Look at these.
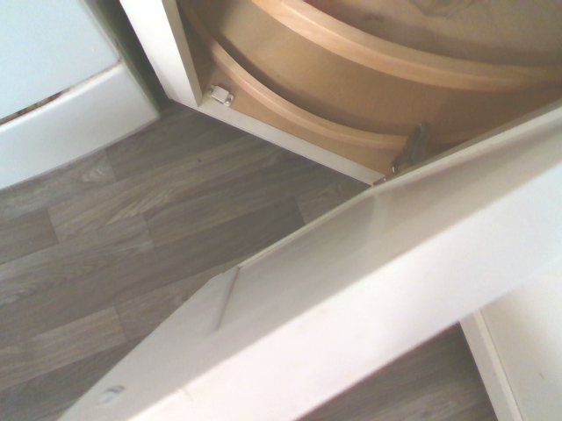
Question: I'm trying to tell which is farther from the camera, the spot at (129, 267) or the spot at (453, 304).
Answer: The more distant is the spot at (129, 267).

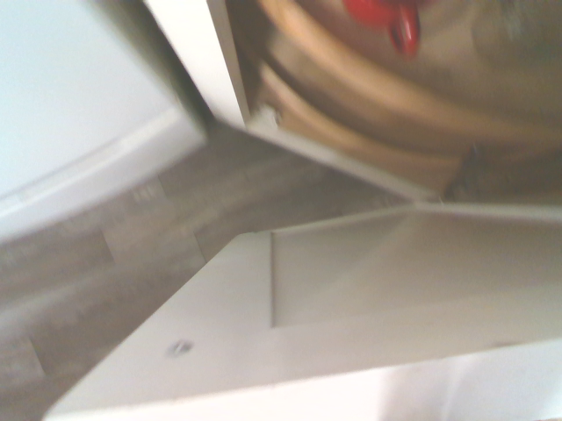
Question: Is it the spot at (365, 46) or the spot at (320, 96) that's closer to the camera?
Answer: Going with the spot at (365, 46).

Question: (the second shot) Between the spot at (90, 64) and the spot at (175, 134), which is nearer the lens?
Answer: It's the spot at (90, 64).

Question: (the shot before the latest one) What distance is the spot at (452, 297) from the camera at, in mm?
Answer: Roughly 122 millimetres.

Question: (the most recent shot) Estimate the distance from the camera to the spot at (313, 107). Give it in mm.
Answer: 780 millimetres, roughly.

